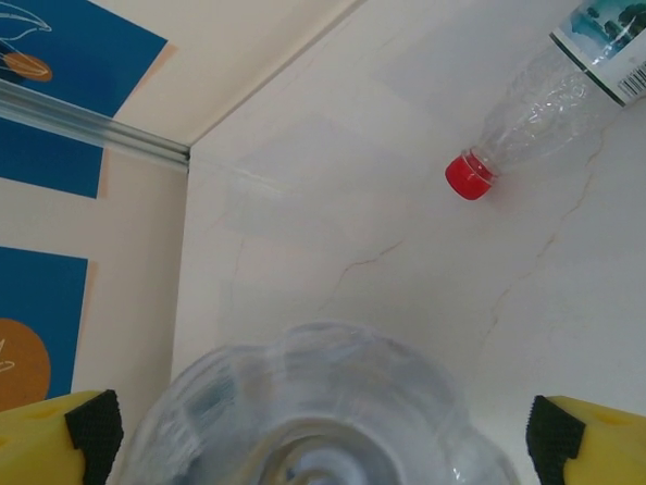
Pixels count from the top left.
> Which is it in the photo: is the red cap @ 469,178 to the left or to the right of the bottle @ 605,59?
left
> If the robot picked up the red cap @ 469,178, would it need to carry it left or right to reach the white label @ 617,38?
right
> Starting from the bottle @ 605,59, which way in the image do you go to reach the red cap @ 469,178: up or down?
down
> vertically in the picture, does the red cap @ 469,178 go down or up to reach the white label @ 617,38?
up
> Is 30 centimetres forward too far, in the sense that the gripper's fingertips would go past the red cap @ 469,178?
yes
